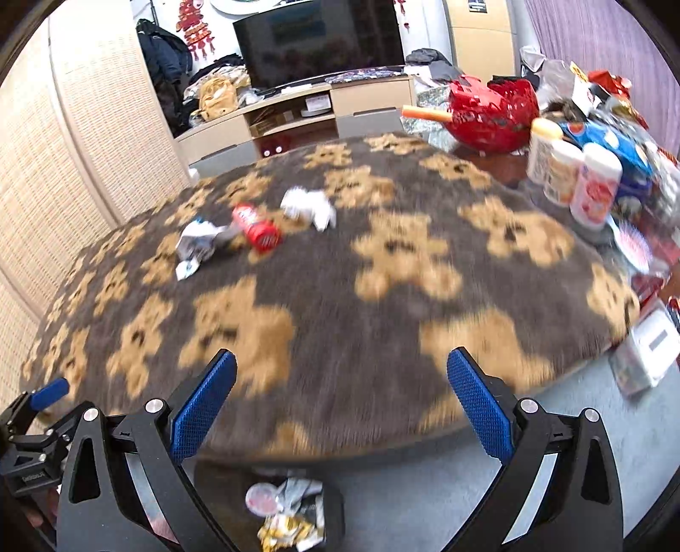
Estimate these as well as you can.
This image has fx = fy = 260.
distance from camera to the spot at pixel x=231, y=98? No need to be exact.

About 1.19m.

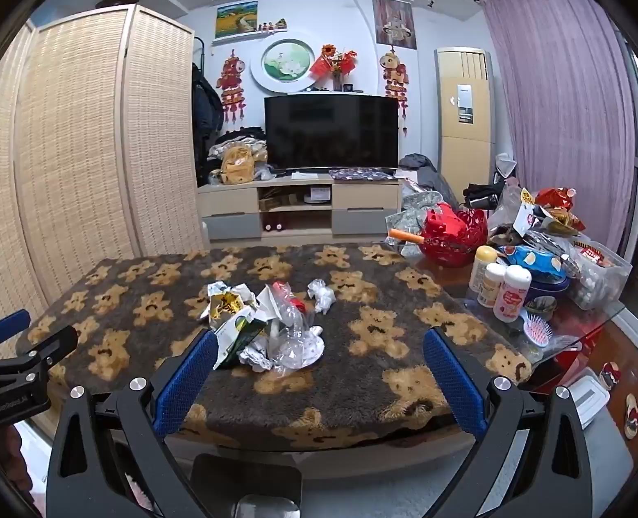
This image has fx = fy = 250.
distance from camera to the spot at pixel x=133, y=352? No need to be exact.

About 0.33m.

